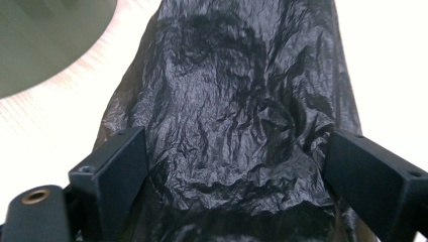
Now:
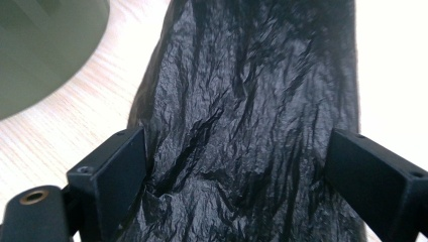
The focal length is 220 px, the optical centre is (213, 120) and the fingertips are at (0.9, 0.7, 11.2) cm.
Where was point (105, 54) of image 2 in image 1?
[109, 39]
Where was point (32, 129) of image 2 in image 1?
[38, 104]
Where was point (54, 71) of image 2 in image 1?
[63, 53]
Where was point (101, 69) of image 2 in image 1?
[104, 52]
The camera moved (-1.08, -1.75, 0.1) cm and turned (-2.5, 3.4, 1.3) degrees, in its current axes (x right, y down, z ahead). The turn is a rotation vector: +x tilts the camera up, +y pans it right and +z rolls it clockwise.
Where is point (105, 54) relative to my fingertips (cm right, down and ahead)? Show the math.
Match in image 1: (109, 39)
Lens distortion: small
Corrected for the turn = (109, 39) rotated by (2.5, -3.4, -1.3) degrees = (89, 28)
Parallax in y = 28 − 54 = -26 px
Pixels from centre = 28 − 120 = -92 px
Depth = (focal length × move down − pixels from centre × move ahead) ÷ parallax = (220 × (-1.75) − (-92) × 0.1) ÷ (-26) = (-385 − (-9.2)) ÷ (-26) = -375.8 ÷ (-26) = 14.5 cm
Right of the camera = (x − centre x) × depth ÷ focal length = (105 − 213) × 14.5 ÷ 220 = -7.1 cm
Down from the camera = (y − centre y) × depth ÷ focal length = (54 − 120) × 14.5 ÷ 220 = -4.3 cm
From the fingertips = (right, down, depth) − fingertips = (-7.1, -4.3, 14.5) − (0.9, 0.7, 11.2) = (-8.0, -5.0, 3.3) cm
Between the fingers? no
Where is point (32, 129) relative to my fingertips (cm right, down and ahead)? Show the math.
Match in image 1: (38, 104)
Lens distortion: small
Corrected for the turn = (38, 104) rotated by (2.5, -3.4, -1.3) degrees = (14, 98)
Parallax in y = 98 − 129 = -31 px
Pixels from centre = 98 − 120 = -22 px
Depth = (focal length × move down − pixels from centre × move ahead) ÷ parallax = (220 × (-1.75) − (-22) × 0.1) ÷ (-31) = (-385 − (-2.2)) ÷ (-31) = -382.8 ÷ (-31) = 12.3 cm
Right of the camera = (x − centre x) × depth ÷ focal length = (32 − 213) × 12.3 ÷ 220 = -10.1 cm
Down from the camera = (y − centre y) × depth ÷ focal length = (129 − 120) × 12.3 ÷ 220 = 0.5 cm
From the fingertips = (right, down, depth) − fingertips = (-10.1, 0.5, 12.3) − (0.9, 0.7, 11.2) = (-11.0, -0.2, 1.1) cm
Between the fingers? no
